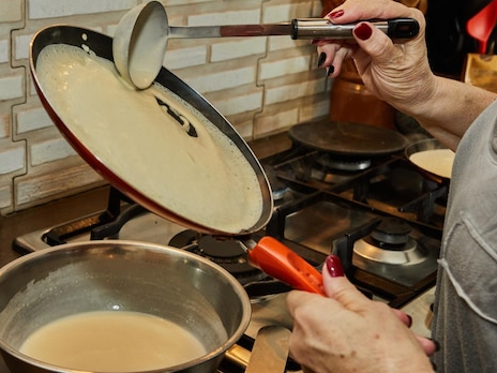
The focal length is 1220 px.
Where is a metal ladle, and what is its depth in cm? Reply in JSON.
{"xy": [155, 33], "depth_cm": 134.6}
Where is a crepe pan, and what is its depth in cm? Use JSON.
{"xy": [133, 188], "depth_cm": 112.5}
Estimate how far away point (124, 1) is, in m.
1.664
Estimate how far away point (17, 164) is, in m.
1.605
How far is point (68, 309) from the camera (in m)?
1.338
